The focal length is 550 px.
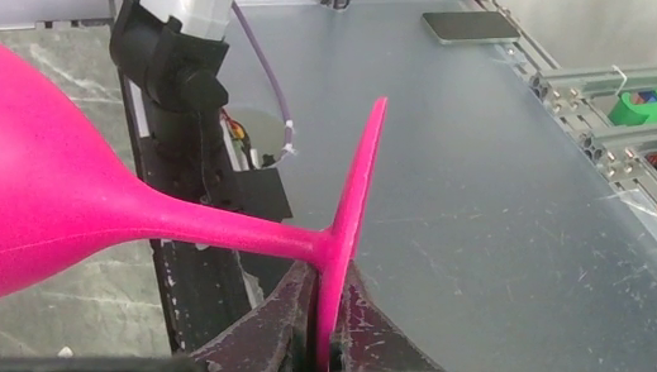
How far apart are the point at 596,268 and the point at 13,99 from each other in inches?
21.39

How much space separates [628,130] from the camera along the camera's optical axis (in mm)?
678

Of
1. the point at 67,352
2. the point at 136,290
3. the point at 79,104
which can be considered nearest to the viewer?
the point at 67,352

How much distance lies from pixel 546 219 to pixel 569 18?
978 mm

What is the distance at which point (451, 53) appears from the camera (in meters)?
0.756

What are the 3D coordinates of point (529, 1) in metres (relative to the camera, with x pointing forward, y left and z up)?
(1.247, -0.464, 0.423)

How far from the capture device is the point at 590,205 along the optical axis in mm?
595

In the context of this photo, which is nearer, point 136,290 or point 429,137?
point 136,290

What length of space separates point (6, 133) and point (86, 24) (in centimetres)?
65.1

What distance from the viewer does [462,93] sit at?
2.293 feet

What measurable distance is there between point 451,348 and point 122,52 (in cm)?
36.3

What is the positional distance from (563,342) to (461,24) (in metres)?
0.505

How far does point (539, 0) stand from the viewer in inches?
49.50

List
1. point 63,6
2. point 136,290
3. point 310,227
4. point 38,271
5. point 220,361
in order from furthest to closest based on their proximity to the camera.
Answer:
1. point 63,6
2. point 310,227
3. point 136,290
4. point 38,271
5. point 220,361

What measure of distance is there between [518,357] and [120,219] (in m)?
0.410

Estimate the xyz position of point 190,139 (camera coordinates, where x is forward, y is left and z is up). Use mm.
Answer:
(509, 126, 42)

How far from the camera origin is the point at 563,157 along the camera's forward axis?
645mm

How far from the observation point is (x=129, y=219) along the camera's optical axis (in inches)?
5.00

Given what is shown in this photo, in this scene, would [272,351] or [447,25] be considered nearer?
[272,351]

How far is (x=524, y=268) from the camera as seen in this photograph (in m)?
0.518

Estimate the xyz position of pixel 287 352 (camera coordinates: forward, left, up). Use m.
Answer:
(0.082, 0.006, -0.025)

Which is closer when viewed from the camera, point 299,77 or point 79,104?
point 79,104

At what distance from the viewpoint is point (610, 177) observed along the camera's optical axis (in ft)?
2.075
